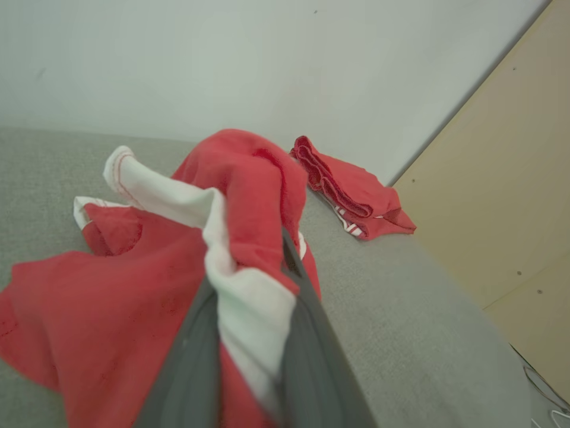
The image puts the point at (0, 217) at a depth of 14.7 centimeters.
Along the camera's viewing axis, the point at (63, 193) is 18.6 centimeters out.
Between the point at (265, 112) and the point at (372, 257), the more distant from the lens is the point at (265, 112).
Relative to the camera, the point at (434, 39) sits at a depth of 77.3 centimeters.
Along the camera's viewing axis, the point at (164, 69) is 41.6 centimeters out.
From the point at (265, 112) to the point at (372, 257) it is 37.8 centimeters.
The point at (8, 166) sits 17.9 centimeters from the camera.
